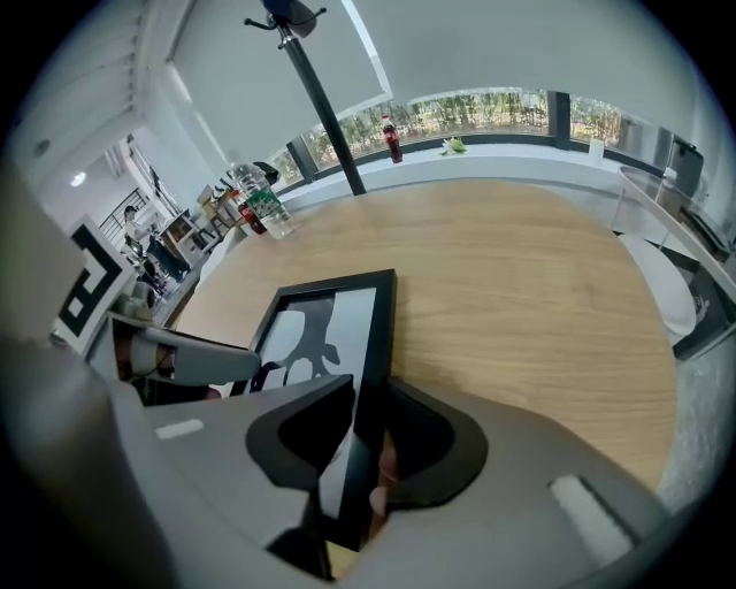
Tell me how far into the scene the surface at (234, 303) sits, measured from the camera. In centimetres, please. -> Its depth is about 27.5 cm.
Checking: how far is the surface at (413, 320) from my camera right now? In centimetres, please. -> Looks like 13.8 cm.
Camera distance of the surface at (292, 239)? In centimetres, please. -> About 34.8 cm.
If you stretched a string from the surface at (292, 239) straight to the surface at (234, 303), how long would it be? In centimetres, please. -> It's about 17.5 cm.
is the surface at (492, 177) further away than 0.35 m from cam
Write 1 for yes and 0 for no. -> 1
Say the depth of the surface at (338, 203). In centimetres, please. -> 39.6 cm or so.
